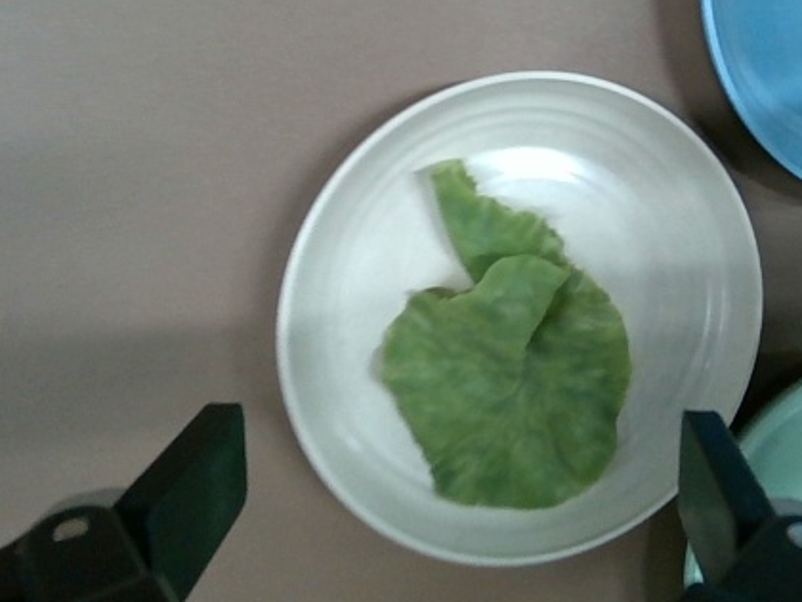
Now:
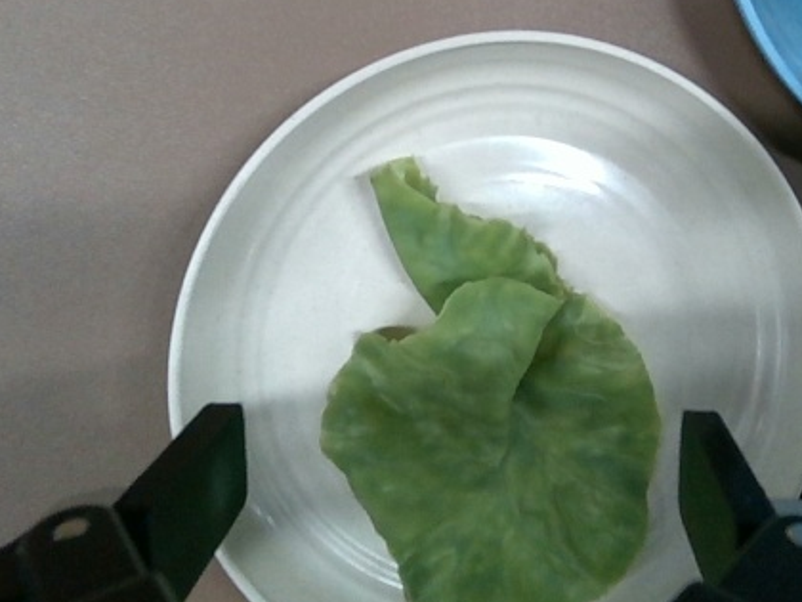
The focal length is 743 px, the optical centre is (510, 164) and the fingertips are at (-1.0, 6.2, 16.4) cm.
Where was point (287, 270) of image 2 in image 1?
[360, 241]
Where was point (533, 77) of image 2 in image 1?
[555, 104]
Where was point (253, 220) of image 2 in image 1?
[340, 204]
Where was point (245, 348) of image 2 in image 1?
[327, 299]
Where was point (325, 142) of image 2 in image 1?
[396, 146]
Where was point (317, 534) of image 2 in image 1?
[375, 440]
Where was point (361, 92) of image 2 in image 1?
[428, 112]
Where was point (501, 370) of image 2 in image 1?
[521, 323]
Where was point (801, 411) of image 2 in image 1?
[735, 365]
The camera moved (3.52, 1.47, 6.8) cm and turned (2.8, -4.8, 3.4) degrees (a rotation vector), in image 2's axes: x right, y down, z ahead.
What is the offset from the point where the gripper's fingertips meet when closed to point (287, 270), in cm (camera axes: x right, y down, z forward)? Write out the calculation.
In image 1: (360, 241)
Lens distortion: small
With the camera's turn undone = (360, 241) rotated by (-2.8, 4.8, -3.4) degrees = (429, 284)
Shift in x = 429 − 287 = 142 px
Pixels from centre = 429 − 510 = -81 px
Depth = (focal length × move right − pixels from centre × move ahead) ÷ shift = (743 × 3.52 − (-81) × 6.8) ÷ 142 = (2615.36 − (-550.8)) ÷ 142 = 3166.16 ÷ 142 = 22.3 cm
Right of the camera = (x − centre x) × depth ÷ focal length = (287 − 510) × 22.3 ÷ 743 = -6.7 cm
Down from the camera = (y − centre y) × depth ÷ focal length = (270 − 164) × 22.3 ÷ 743 = 3.2 cm
From the fingertips = (right, down, depth) − fingertips = (-6.7, 3.2, 22.3) − (-1.0, 6.2, 16.4) = (-5.7, -3.0, 5.9) cm
Between the fingers? no
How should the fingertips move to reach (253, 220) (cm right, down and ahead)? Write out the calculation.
In image 1: (340, 204)
Lens distortion: small
With the camera's turn undone = (340, 204) rotated by (-2.8, 4.8, -3.4) degrees = (408, 248)
Shift in x = 408 − 253 = 155 px
Pixels from centre = 408 − 510 = -102 px
Depth = (focal length × move right − pixels from centre × move ahead) ÷ shift = (743 × 3.52 − (-102) × 6.8) ÷ 155 = (2615.36 − (-693.6)) ÷ 155 = 3308.96 ÷ 155 = 21.3 cm
Right of the camera = (x − centre x) × depth ÷ focal length = (253 − 510) × 21.3 ÷ 743 = -7.4 cm
Down from the camera = (y − centre y) × depth ÷ focal length = (220 − 164) × 21.3 ÷ 743 = 1.6 cm
From the fingertips = (right, down, depth) − fingertips = (-7.4, 1.6, 21.3) − (-1.0, 6.2, 16.4) = (-6.4, -4.6, 4.9) cm
Between the fingers? no
